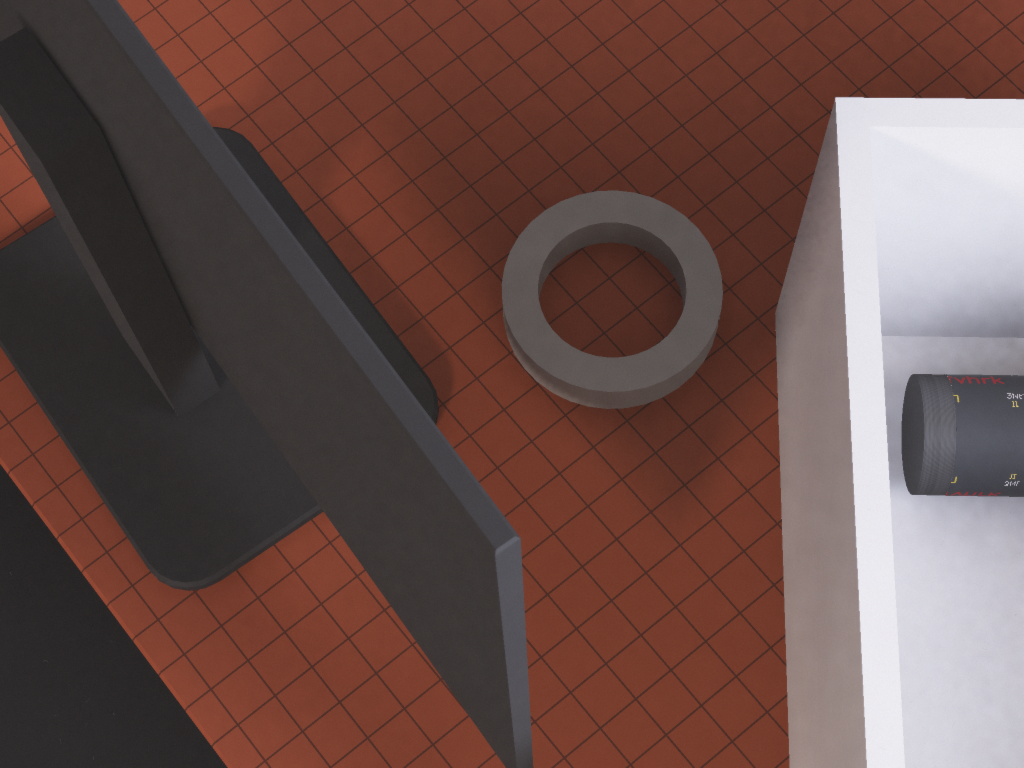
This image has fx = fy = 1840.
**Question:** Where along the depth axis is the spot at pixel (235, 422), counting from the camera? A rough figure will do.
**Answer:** around 93 cm

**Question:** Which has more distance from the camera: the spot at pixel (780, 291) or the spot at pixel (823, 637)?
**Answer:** the spot at pixel (780, 291)

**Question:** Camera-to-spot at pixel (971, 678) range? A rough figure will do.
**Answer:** around 89 cm

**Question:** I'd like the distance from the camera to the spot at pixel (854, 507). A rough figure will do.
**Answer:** around 69 cm

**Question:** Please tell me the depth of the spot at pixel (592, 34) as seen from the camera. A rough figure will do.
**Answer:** around 103 cm

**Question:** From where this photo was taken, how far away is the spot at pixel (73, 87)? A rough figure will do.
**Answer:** around 70 cm

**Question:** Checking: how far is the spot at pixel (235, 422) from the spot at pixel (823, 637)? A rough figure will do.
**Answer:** around 33 cm

